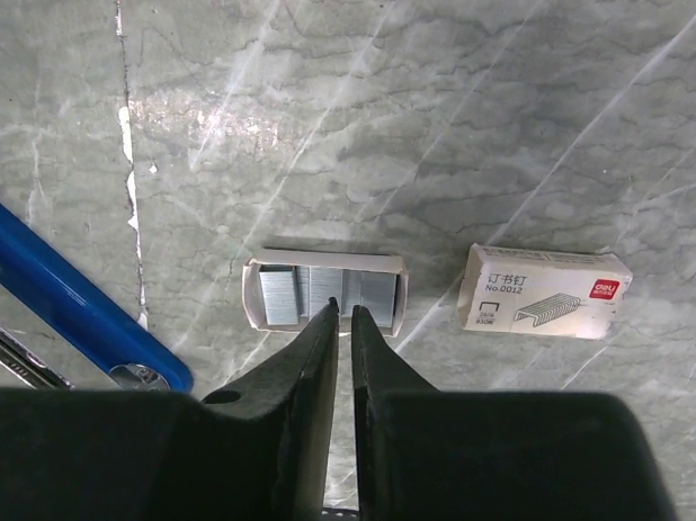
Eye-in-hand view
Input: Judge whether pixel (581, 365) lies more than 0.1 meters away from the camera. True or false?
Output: True
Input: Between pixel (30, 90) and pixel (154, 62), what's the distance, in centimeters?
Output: 4.4 centimeters
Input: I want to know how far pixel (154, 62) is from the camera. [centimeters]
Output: 13.8 centimeters
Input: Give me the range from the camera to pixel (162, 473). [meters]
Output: 0.042 meters
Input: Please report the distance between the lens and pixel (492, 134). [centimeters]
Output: 14.4 centimeters
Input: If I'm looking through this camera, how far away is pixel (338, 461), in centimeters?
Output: 23.8 centimeters
